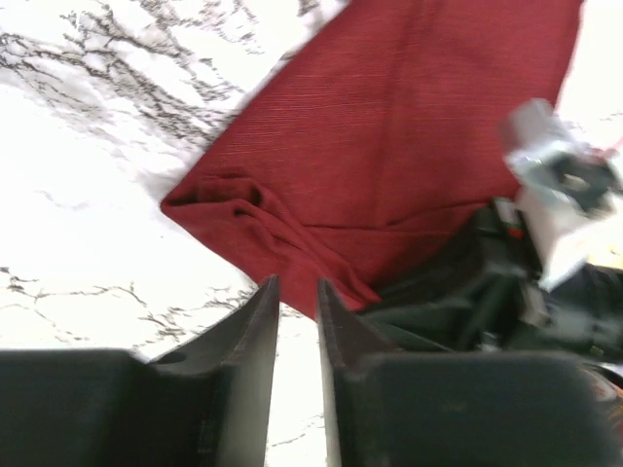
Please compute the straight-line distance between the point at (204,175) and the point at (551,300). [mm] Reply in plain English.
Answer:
The 3D distance between the point at (204,175) and the point at (551,300) comes to 186 millimeters.
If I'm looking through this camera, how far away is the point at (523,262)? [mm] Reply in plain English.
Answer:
The camera is separated from the point at (523,262) by 186 millimeters.
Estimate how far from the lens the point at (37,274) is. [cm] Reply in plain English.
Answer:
In camera coordinates, the point at (37,274) has a depth of 17.3 centimeters.
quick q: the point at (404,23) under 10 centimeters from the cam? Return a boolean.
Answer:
False
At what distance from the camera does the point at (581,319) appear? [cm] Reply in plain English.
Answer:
In camera coordinates, the point at (581,319) has a depth of 19.6 centimeters.
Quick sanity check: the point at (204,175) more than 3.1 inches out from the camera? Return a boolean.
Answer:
True
